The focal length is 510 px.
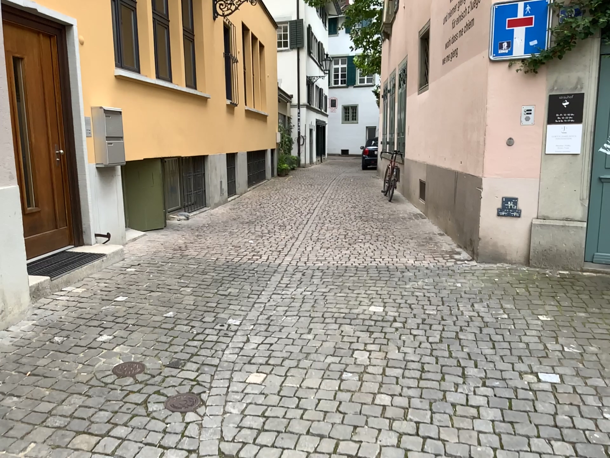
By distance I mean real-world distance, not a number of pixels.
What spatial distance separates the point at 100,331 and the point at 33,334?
0.43 meters

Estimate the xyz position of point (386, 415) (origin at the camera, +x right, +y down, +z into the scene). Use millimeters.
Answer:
(439, 947, 2590)

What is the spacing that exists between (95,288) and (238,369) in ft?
6.69

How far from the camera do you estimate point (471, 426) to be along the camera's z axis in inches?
97.4

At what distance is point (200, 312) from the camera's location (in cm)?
410

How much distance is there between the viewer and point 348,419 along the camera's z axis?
8.37 feet

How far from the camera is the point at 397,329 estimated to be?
3697 mm

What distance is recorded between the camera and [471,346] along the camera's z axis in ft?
11.0

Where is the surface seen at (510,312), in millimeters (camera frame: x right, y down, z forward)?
(1626, 644, 3930)

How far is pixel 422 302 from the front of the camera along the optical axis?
425 centimetres

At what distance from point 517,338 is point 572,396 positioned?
73 cm

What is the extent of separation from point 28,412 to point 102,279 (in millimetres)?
2346

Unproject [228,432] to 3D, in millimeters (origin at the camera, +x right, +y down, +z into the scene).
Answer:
(-347, 987, 2477)

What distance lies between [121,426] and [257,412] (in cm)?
67

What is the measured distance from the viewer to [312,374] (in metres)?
3.04

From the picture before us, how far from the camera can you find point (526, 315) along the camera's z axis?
12.7ft

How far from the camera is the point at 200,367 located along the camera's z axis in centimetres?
315
